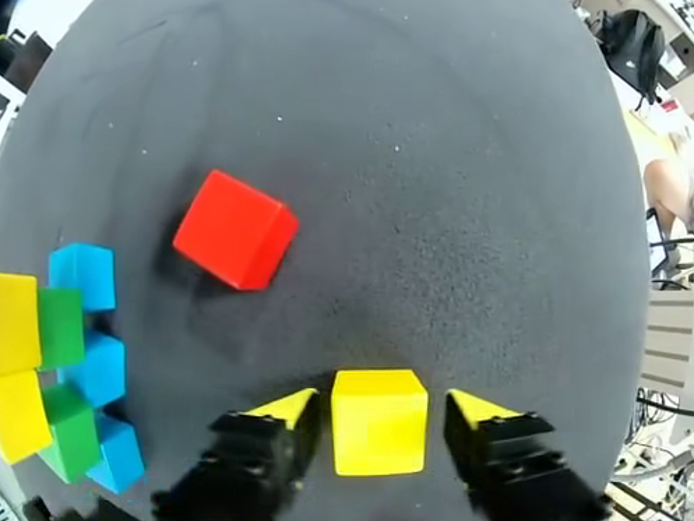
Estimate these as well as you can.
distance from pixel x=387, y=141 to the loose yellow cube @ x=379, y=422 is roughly 11.1 centimeters
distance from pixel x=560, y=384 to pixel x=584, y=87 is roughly 19.7 centimeters
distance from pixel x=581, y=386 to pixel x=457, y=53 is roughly 19.6 centimeters
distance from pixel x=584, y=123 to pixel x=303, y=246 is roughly 18.2 centimeters
